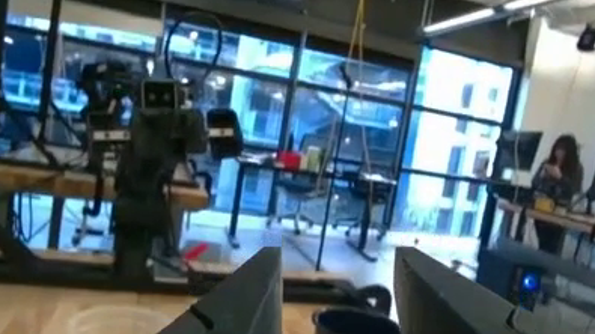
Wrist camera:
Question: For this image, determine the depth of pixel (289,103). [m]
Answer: 4.72 m

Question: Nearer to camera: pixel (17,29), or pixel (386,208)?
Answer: pixel (17,29)

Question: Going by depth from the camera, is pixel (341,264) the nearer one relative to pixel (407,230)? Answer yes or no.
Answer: yes

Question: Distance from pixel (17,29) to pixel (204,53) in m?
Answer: 1.39 m

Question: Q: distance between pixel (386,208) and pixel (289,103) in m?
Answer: 1.38 m

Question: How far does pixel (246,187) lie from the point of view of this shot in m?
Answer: 4.42 m

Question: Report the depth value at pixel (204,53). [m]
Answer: 4.08 m

